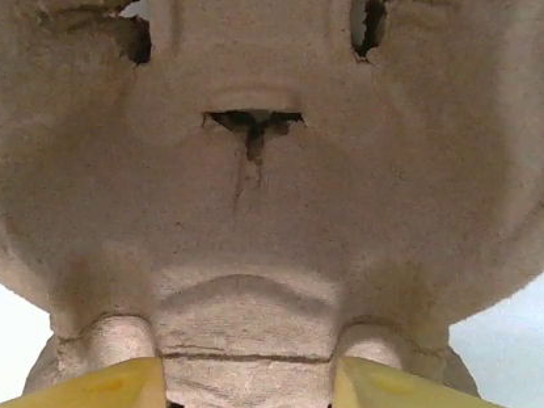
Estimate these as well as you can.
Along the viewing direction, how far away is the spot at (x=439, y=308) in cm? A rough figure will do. ~9 cm
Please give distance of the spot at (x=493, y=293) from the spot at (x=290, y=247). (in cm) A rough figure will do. ~3 cm
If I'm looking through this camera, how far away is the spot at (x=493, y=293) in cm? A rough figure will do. ~8 cm
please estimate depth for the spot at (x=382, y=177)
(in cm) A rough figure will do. ~10 cm
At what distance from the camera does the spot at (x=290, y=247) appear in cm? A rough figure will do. ~9 cm
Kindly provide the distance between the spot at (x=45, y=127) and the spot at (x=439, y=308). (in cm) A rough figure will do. ~7 cm
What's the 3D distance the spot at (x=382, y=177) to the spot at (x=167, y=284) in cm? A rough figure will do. ~5 cm
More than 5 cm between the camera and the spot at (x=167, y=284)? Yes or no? yes
